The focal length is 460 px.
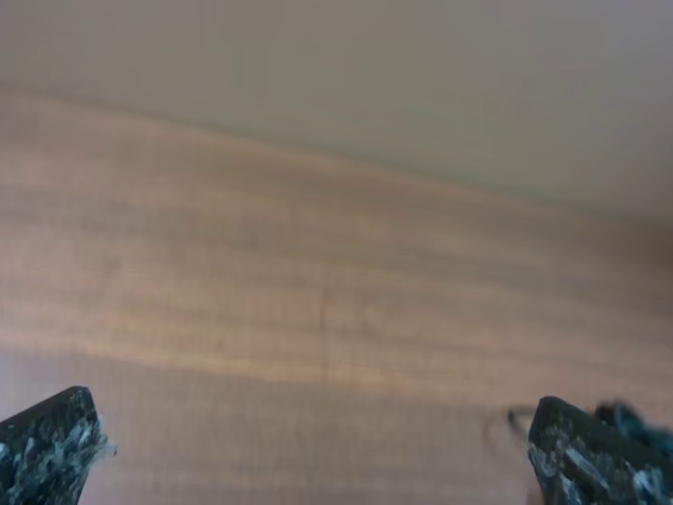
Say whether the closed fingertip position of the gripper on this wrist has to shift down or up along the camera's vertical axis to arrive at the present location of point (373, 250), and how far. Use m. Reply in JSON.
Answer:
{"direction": "up", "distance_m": 0.036}

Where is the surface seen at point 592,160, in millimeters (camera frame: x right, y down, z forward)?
(375, -135, 677)

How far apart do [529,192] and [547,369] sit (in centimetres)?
38.7

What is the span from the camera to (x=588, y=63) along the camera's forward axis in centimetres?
58.8

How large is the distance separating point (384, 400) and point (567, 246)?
406 millimetres

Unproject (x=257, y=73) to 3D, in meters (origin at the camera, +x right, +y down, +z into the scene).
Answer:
(-0.098, -0.220, 0.555)

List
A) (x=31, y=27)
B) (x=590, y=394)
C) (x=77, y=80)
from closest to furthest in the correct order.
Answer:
(x=590, y=394) < (x=31, y=27) < (x=77, y=80)

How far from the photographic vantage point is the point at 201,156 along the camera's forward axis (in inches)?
20.40

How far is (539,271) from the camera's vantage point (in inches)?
20.54

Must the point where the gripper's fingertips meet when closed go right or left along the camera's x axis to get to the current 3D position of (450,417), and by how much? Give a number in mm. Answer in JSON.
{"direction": "right", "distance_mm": 82}

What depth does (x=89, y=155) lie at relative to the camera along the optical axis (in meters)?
0.456

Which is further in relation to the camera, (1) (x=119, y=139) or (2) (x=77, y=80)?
(2) (x=77, y=80)

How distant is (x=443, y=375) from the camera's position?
34.5 cm

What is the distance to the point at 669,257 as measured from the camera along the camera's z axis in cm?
66.4

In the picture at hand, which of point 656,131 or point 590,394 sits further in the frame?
point 656,131

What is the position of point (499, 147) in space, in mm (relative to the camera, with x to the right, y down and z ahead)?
(230, -147, 650)

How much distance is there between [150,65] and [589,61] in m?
0.548

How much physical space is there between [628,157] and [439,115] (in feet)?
0.997

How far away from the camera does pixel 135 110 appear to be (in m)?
0.566

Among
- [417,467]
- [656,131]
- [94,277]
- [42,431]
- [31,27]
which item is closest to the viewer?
[42,431]

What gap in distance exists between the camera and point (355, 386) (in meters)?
0.312

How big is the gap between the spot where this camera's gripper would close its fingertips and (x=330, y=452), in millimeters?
191

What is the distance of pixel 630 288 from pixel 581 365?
210mm

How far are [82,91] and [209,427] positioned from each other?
0.479 m

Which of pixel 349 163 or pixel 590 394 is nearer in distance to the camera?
pixel 590 394

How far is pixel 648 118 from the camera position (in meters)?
0.643

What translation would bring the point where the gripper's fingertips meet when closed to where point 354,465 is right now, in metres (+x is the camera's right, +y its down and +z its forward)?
(0.014, 0.090, 0.169)
